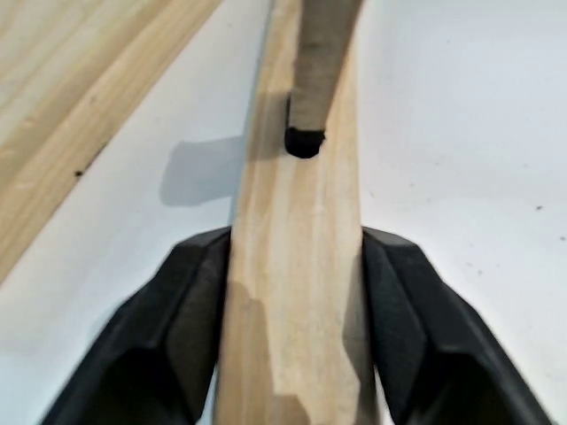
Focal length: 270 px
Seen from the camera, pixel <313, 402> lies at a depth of three inches.
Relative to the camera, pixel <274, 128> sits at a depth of four inches.
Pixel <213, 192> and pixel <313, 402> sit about three inches from each other.
